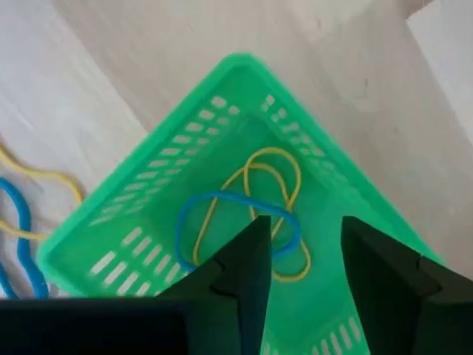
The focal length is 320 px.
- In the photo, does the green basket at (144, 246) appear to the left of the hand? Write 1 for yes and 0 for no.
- 1
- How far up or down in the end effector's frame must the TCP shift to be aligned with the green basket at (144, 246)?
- down: 3.3cm
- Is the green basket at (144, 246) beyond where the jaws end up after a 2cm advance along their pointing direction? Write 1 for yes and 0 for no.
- 1
